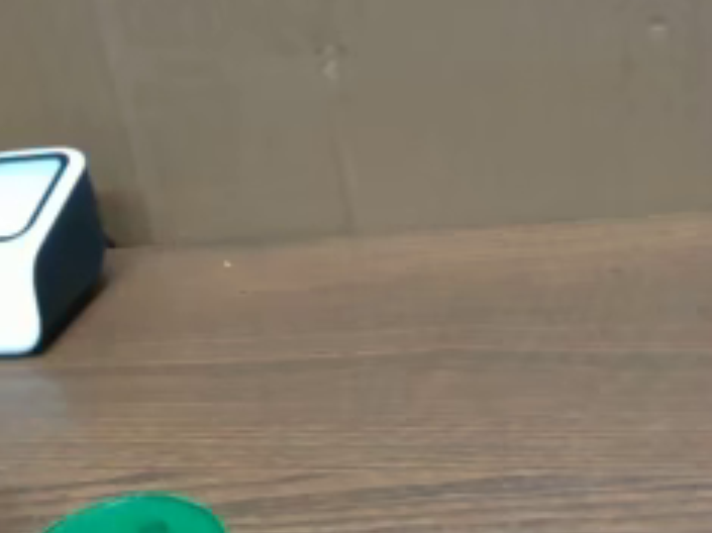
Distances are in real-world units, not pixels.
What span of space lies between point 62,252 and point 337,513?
0.273 metres

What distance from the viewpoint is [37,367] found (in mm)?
557

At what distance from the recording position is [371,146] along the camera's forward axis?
2.091 ft

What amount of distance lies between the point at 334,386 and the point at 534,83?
0.231 metres

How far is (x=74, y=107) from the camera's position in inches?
26.25

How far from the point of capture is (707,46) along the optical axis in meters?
0.570

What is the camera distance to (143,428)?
0.480 m

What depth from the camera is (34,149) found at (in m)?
0.688

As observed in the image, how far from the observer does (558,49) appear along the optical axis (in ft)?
1.925

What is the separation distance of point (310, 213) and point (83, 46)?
187 mm

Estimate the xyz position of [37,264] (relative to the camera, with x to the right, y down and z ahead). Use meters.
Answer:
(-0.183, -0.001, 0.556)

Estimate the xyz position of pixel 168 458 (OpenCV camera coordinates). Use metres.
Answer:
(-0.088, 0.090, 0.455)

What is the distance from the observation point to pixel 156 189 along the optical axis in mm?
683

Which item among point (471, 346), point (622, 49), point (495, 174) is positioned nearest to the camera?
point (471, 346)

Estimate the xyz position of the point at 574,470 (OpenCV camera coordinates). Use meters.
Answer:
(0.088, 0.084, 0.405)

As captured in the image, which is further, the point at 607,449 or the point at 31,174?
the point at 31,174

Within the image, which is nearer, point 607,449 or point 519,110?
point 607,449

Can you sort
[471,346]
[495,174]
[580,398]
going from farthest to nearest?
[495,174]
[471,346]
[580,398]

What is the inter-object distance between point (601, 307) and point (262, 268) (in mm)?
220

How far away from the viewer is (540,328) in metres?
0.514

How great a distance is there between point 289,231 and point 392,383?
0.217 meters

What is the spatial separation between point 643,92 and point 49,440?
0.388 m

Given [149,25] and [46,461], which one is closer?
[46,461]
